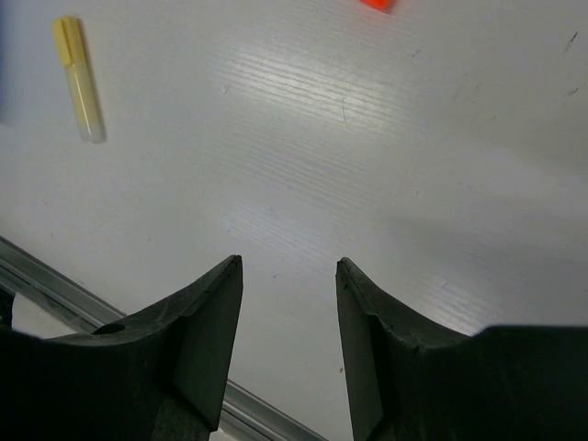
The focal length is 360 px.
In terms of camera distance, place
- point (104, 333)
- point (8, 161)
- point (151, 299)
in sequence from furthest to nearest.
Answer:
point (8, 161)
point (151, 299)
point (104, 333)

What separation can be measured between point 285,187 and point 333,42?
0.116 meters

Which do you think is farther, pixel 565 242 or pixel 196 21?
pixel 196 21

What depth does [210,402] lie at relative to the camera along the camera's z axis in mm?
101

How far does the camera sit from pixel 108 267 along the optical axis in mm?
411

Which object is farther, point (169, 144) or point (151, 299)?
point (151, 299)

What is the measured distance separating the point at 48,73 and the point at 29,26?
0.049 m

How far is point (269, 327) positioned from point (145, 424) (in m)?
0.282

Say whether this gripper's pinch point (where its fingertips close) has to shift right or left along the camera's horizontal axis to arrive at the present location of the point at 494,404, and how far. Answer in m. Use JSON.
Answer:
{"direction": "right", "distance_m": 0.024}

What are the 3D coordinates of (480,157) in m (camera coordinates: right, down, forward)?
(0.120, -0.041, 0.241)

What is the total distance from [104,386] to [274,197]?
0.258m

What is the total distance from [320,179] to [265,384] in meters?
0.215

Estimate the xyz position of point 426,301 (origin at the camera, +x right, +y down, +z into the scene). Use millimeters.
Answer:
(96, 65, 277)

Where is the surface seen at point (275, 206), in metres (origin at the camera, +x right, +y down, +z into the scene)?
(-0.023, -0.010, 0.309)

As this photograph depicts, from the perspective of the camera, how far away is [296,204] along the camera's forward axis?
0.301m

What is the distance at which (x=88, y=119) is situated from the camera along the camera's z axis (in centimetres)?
35.9

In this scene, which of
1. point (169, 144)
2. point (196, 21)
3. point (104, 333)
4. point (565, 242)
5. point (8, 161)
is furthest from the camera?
point (8, 161)

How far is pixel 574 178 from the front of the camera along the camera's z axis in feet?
0.732

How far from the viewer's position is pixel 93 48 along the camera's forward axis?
347 millimetres

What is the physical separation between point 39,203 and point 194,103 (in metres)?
0.265

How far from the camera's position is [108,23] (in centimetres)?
33.3

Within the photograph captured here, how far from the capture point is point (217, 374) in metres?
0.108

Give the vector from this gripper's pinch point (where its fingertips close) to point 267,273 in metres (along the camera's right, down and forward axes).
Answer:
(-0.025, 0.031, 0.178)

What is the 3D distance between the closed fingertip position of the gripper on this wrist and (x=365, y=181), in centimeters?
14.4

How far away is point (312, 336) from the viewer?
324mm

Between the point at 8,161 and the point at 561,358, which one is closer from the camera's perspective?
the point at 561,358

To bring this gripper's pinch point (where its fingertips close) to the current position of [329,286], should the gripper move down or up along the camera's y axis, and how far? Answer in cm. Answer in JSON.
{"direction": "down", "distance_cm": 3.9}
